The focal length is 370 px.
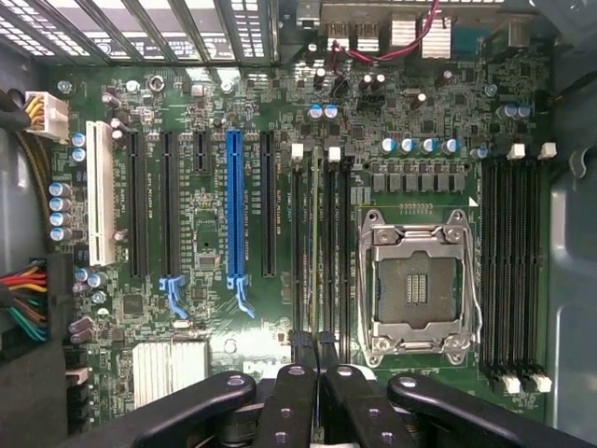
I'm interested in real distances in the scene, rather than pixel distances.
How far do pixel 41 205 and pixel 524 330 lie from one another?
12.74 inches

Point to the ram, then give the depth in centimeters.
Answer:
[314,250], 23.2 centimeters

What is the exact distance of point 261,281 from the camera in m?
0.24

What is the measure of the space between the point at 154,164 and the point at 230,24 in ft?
0.32

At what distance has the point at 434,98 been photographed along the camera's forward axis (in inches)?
9.39

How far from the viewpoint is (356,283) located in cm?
23.9

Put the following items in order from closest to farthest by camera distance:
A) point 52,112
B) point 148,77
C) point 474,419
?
1. point 474,419
2. point 52,112
3. point 148,77

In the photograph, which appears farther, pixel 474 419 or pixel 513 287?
pixel 513 287

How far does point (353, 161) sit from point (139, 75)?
14.5 cm

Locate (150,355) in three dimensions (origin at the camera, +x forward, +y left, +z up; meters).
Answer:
(0.228, 0.092, -0.079)

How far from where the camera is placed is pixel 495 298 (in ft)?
0.80

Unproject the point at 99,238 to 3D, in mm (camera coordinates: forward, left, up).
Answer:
(219, 119, -6)

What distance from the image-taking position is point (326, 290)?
23.8 cm

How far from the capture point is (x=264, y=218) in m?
0.23

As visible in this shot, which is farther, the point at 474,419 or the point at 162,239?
the point at 162,239

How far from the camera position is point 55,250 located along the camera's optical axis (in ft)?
0.76

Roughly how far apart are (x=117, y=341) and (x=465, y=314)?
0.23m

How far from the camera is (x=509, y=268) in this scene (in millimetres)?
242

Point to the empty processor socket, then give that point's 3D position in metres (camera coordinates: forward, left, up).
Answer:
(414, 280), at (0.239, -0.076, -0.034)
